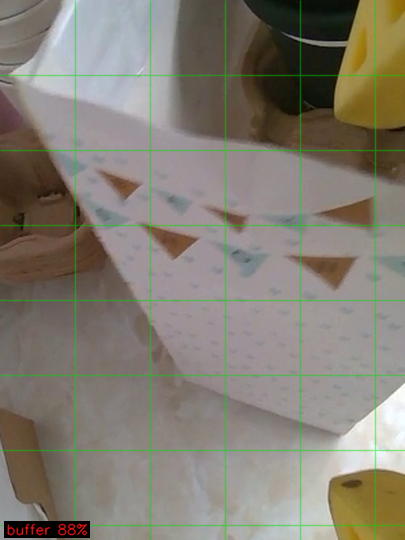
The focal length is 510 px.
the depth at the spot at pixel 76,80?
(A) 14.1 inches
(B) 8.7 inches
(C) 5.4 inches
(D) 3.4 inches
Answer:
C
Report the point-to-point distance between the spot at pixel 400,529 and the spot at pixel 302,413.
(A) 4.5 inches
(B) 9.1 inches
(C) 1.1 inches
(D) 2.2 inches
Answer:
B
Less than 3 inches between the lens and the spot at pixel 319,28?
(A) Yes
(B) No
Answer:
B
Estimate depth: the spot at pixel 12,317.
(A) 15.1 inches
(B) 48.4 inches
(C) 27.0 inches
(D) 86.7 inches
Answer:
A
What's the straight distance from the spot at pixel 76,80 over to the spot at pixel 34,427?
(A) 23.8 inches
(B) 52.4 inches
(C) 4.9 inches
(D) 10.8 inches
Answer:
D
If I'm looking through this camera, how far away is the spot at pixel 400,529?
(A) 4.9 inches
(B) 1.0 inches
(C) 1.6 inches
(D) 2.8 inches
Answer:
D
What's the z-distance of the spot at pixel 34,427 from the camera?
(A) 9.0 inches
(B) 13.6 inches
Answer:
B
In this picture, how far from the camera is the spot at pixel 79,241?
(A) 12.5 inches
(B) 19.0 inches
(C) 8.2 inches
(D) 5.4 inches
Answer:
A
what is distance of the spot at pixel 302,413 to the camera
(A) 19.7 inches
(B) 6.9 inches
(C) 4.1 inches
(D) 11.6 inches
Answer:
D
